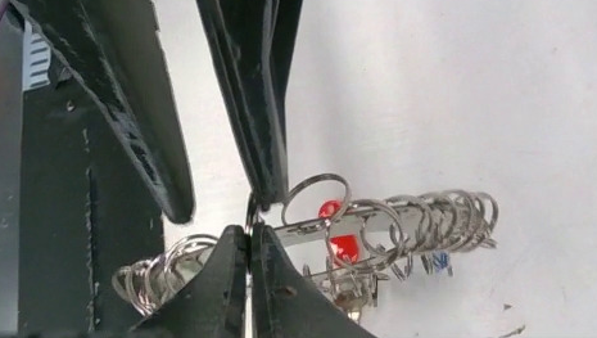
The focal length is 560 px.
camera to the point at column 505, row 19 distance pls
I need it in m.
0.427 meters
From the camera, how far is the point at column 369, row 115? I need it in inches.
16.7 inches
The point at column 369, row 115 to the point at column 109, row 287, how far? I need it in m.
0.241 meters
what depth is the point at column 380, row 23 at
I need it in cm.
44.3 centimeters
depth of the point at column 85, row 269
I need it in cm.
43.0 centimeters
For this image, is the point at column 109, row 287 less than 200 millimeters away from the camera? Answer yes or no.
No
